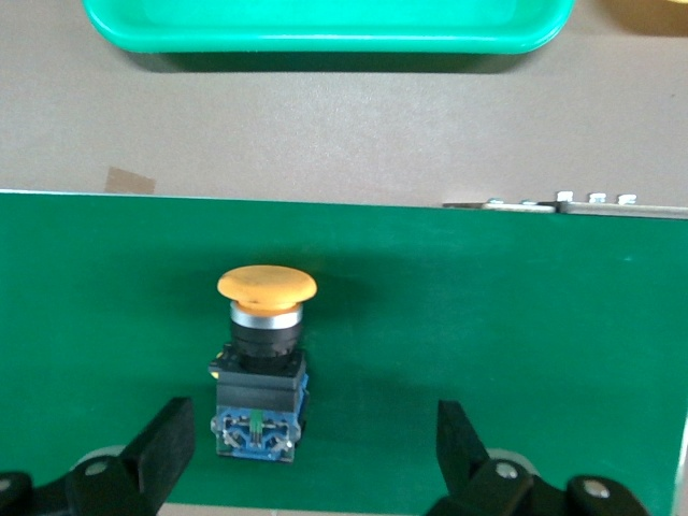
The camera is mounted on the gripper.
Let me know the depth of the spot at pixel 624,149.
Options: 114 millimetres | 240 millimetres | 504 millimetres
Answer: 240 millimetres
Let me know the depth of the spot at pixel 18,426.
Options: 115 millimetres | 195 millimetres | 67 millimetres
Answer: 195 millimetres
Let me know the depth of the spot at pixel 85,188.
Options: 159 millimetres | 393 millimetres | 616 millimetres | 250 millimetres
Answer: 250 millimetres
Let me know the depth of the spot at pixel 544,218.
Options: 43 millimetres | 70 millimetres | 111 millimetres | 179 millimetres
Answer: 179 millimetres
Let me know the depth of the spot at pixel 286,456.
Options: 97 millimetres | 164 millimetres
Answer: 164 millimetres
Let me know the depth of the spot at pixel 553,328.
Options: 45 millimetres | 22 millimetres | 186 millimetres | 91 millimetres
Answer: 186 millimetres
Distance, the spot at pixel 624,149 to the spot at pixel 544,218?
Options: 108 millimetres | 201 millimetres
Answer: 108 millimetres
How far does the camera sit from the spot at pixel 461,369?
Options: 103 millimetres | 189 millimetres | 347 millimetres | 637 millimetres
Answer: 189 millimetres
